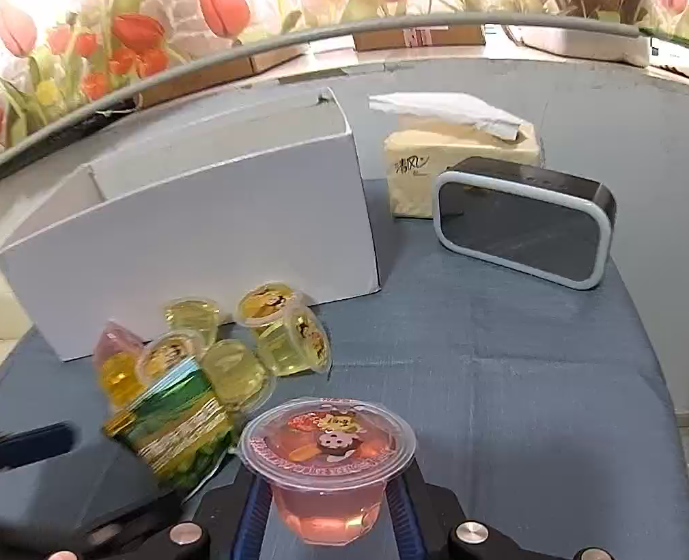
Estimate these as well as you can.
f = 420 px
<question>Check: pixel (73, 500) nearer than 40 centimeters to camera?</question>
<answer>Yes.</answer>
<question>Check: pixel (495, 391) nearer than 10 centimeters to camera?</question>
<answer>No.</answer>
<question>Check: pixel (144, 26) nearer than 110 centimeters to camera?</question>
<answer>Yes.</answer>
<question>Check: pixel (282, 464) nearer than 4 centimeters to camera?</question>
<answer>No.</answer>
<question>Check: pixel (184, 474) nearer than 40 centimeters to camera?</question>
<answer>Yes.</answer>
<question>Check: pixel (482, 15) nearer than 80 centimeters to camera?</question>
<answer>Yes.</answer>
